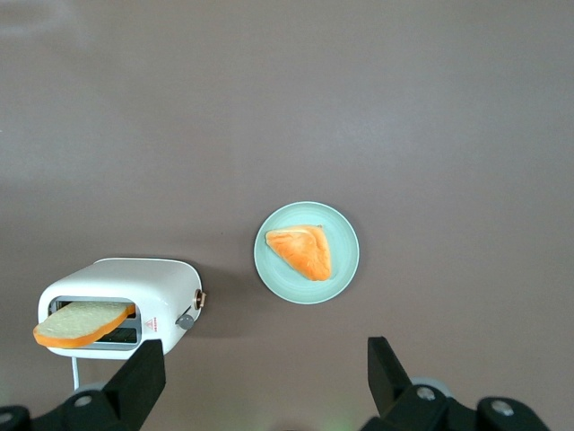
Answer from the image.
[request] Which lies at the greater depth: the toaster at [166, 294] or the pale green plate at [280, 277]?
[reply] the pale green plate
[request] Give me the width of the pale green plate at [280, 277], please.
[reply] 20 cm
